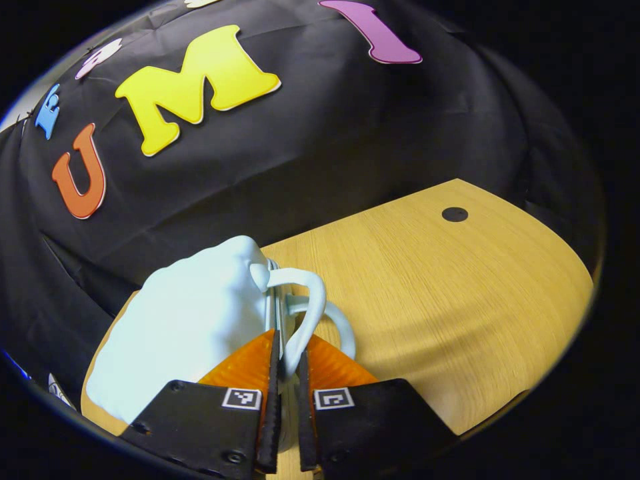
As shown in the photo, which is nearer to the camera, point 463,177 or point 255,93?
point 255,93

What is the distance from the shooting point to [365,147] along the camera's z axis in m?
0.387

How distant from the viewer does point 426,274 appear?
269mm

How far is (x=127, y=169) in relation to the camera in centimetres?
32.1

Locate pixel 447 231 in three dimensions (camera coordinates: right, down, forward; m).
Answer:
(0.221, -0.018, 0.321)

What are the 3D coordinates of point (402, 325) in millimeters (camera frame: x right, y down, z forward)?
(100, 112, 221)

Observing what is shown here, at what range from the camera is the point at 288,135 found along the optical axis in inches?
13.80

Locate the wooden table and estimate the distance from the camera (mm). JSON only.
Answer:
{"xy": [434, 287], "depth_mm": 246}

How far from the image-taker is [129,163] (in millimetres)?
315

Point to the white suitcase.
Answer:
(189, 326)

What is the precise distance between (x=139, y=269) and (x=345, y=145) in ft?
2.190

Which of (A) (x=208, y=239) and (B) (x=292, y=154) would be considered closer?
(B) (x=292, y=154)

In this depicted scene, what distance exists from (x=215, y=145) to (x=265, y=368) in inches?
16.34

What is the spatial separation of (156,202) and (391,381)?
1.750ft

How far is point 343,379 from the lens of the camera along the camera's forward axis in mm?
82

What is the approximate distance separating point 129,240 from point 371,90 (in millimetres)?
717

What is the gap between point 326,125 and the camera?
1.148ft

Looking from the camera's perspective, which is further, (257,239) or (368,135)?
(257,239)

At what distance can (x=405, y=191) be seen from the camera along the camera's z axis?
1.511 ft
